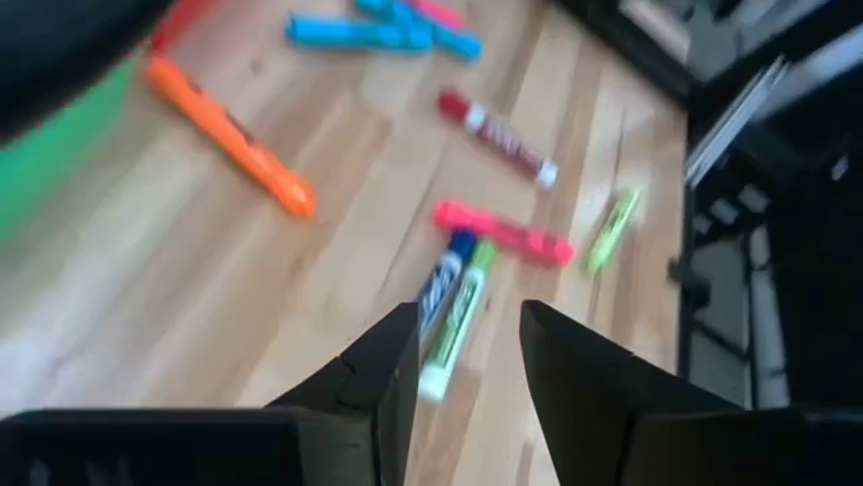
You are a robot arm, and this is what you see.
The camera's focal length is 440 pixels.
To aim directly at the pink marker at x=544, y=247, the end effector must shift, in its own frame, down.
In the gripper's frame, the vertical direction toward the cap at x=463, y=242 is down.
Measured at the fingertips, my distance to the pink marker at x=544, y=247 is 0.24 meters.
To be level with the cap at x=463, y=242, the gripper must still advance 0.19 meters.
